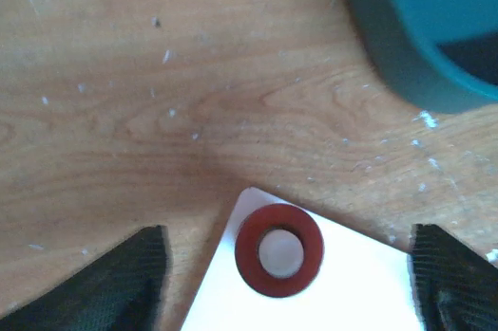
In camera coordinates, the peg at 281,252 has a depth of 11.4 cm.
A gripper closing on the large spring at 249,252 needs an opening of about 2.9 cm.
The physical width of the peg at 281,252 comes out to 1.5 cm.
